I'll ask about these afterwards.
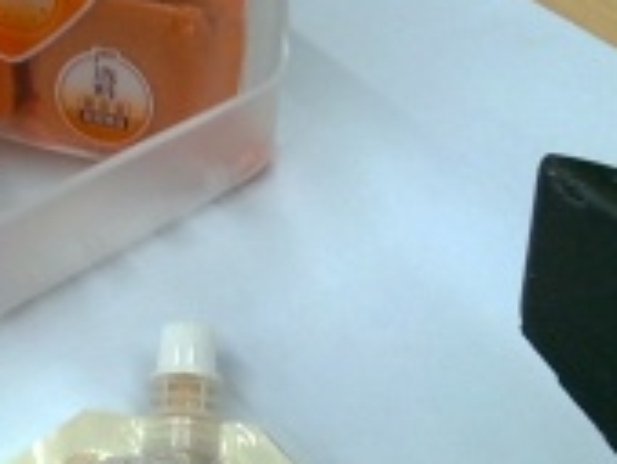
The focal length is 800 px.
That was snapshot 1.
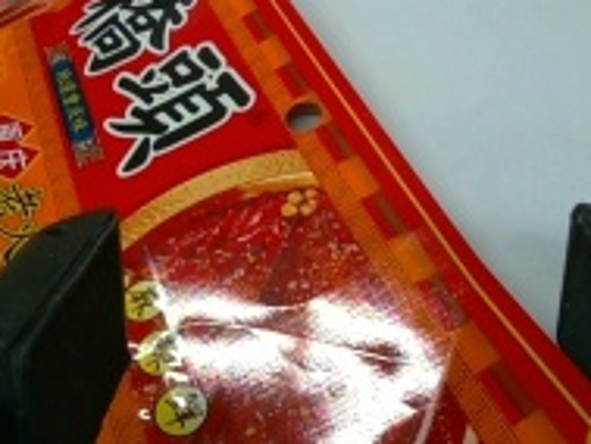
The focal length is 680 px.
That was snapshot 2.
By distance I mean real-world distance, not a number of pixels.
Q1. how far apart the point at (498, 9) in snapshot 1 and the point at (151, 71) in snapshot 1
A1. 17.9 cm

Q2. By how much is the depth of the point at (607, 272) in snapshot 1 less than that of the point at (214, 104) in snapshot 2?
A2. 6.0 cm

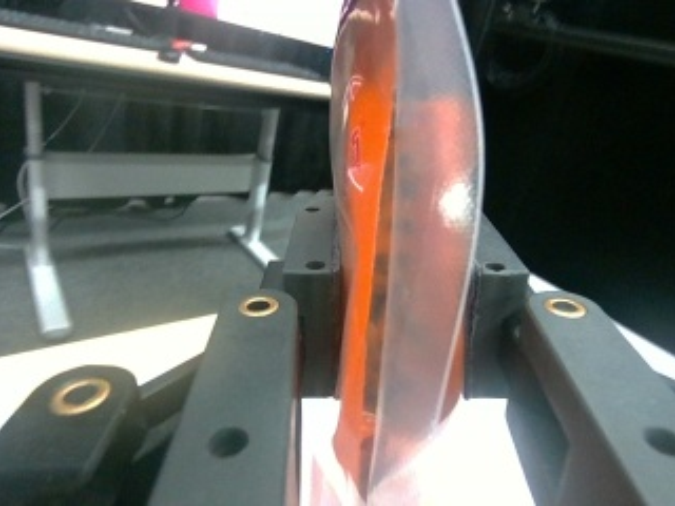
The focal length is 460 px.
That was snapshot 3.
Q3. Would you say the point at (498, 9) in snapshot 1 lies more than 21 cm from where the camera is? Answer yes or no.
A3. Yes

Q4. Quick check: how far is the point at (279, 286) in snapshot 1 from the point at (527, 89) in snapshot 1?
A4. 13.8 cm

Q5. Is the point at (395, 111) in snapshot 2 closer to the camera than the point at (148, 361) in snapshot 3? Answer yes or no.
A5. Yes

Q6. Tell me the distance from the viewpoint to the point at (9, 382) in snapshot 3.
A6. 31.2 cm

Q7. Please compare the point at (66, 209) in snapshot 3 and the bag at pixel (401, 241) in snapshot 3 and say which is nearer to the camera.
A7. The bag at pixel (401, 241) in snapshot 3

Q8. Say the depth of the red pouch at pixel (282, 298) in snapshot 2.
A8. 12.0 cm

